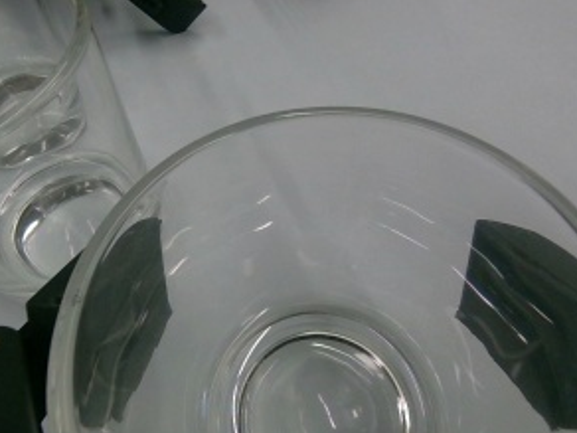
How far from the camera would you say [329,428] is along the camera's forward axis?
100mm

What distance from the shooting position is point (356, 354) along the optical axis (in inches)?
4.62

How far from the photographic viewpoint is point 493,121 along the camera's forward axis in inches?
7.46

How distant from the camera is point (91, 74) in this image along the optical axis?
0.215m

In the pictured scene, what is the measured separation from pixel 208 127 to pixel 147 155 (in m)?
0.030

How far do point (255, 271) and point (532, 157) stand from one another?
0.126 meters

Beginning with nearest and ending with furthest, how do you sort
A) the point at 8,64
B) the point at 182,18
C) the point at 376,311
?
the point at 376,311
the point at 8,64
the point at 182,18

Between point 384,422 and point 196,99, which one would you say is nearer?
point 384,422

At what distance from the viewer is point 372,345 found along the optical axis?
0.395 feet

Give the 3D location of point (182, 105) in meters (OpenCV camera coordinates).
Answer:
(-0.050, -0.053, 0.203)

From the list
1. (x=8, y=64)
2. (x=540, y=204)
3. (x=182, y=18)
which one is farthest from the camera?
(x=182, y=18)

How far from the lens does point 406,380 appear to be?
0.109 m

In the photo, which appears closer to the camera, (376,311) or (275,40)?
(376,311)

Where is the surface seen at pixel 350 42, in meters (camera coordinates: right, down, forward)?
(0.032, -0.090, 0.222)

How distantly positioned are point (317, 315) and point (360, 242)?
3.1 centimetres

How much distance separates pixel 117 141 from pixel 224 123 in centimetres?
4.8

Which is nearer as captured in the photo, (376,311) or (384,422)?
(384,422)

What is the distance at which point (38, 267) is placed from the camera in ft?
0.508

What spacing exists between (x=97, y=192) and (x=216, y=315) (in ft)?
0.259

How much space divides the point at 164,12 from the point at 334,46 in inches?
3.49

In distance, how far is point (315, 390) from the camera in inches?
4.28

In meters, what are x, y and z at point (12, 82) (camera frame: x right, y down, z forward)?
(-0.123, -0.060, 0.188)

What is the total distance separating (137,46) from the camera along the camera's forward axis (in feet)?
0.749
